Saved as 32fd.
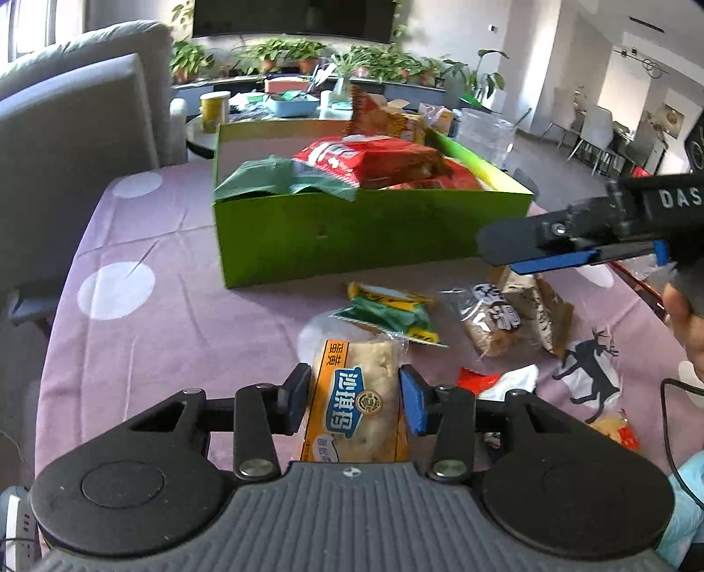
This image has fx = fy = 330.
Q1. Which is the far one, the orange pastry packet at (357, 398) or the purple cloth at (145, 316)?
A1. The purple cloth is the farther one.

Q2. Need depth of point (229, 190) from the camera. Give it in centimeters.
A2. It's about 18.7 cm away.

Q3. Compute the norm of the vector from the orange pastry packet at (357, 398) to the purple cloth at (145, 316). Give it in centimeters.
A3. 16.1 cm or so.

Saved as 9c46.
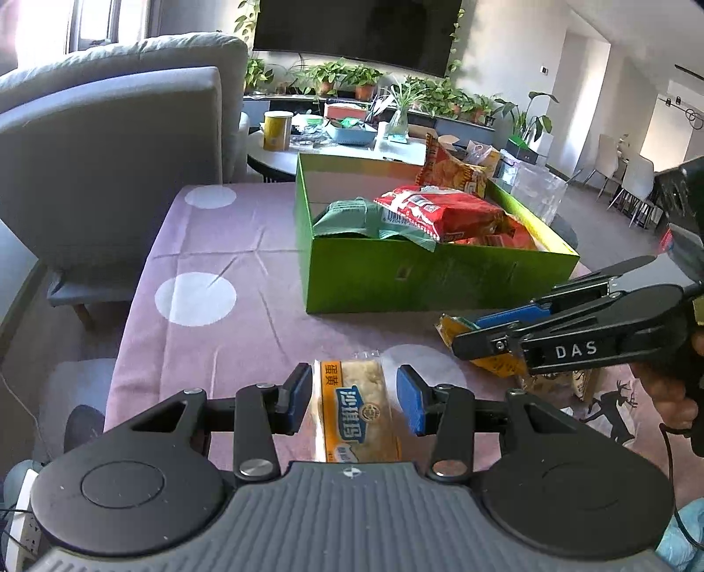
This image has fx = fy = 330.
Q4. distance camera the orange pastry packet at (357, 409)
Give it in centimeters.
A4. 14.1 cm.

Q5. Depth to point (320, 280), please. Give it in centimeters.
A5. It's roughly 24.1 cm from the lens.

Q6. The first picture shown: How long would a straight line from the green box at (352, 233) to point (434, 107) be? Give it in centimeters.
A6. It's about 268.7 cm.

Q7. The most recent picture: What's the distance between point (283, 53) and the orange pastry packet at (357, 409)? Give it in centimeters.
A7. approx 258.4 cm

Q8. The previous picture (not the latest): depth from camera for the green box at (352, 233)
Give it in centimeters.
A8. 23.0 cm from the camera.

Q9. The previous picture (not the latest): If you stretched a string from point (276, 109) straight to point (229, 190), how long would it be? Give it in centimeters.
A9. ~91.6 cm

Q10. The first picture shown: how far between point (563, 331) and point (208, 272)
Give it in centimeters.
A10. I'd say 28.4 cm.

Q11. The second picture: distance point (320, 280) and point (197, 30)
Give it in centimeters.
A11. 245.7 cm or so.

